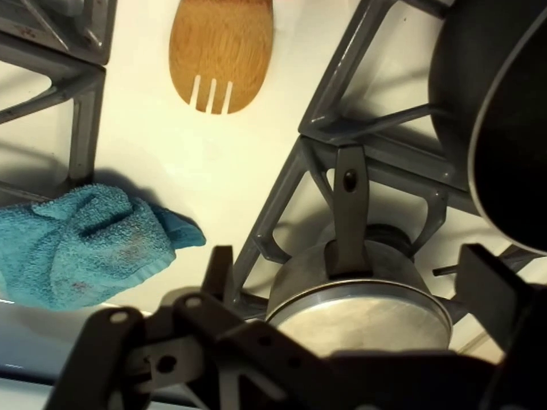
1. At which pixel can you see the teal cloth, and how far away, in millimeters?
[78, 245], 299 millimetres
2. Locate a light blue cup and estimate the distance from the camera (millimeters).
I can't answer that: there isn't a light blue cup in the photo.
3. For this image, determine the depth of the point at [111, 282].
348 millimetres
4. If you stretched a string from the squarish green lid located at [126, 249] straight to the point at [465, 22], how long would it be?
I don't see a squarish green lid.
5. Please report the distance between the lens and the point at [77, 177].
334 millimetres
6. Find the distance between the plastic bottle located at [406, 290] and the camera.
I don't see a plastic bottle.
